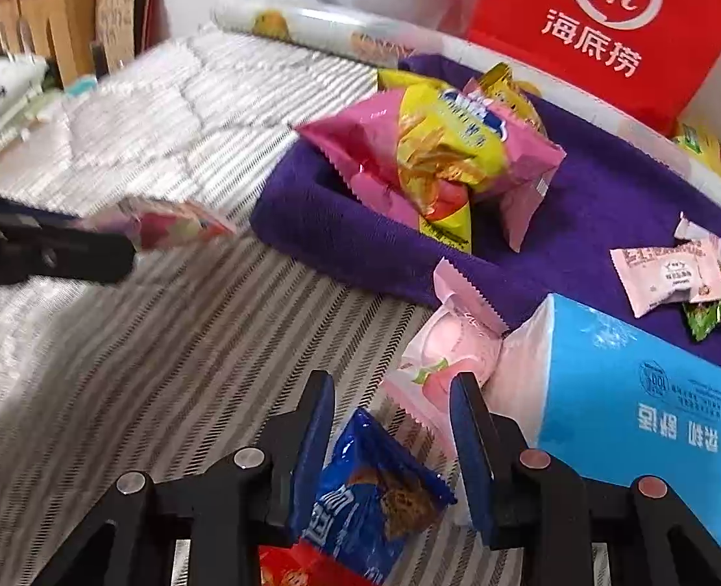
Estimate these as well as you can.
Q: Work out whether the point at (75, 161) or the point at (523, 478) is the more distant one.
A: point at (75, 161)
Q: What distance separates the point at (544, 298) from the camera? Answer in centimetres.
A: 16.1
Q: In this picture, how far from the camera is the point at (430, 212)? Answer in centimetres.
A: 17.4
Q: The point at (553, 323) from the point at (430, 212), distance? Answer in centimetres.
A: 7.4
